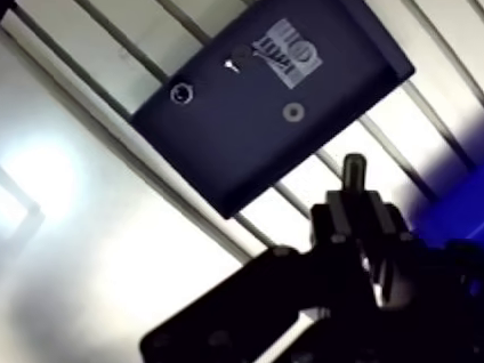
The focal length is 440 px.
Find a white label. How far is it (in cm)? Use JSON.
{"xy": [284, 49], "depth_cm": 35.6}
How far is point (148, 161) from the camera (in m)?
0.397
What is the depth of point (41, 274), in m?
0.429
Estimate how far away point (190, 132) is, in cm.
38.0
